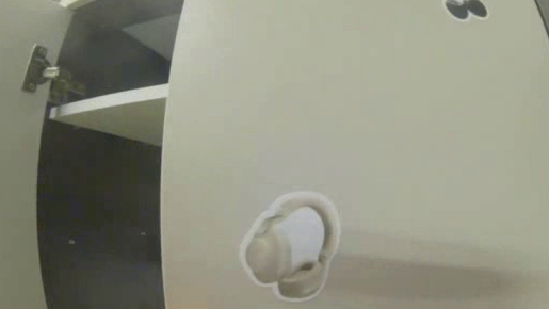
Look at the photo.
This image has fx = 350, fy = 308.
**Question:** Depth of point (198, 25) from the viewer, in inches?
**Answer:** Around 6.4 inches

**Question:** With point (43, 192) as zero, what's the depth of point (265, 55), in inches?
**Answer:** Around -7.0 inches

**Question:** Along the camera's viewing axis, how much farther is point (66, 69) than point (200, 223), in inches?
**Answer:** Around 8.4 inches

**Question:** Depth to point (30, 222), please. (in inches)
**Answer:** Around 11.9 inches

